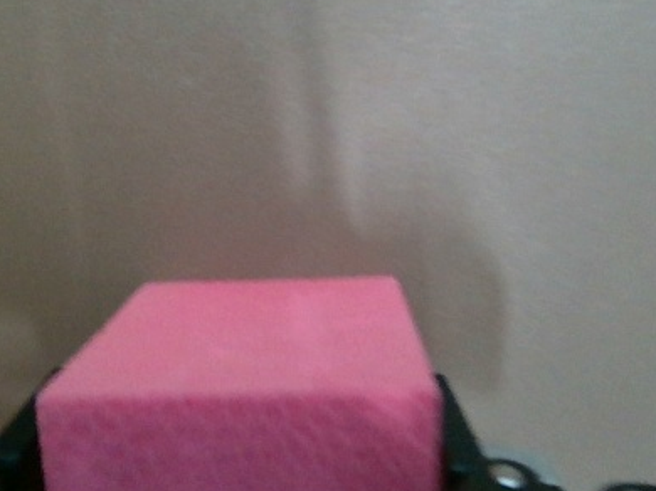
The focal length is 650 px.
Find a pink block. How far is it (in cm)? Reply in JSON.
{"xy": [249, 422], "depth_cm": 10.1}
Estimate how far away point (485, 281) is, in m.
0.15
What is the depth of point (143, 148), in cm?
15.0
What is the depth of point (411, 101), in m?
0.15
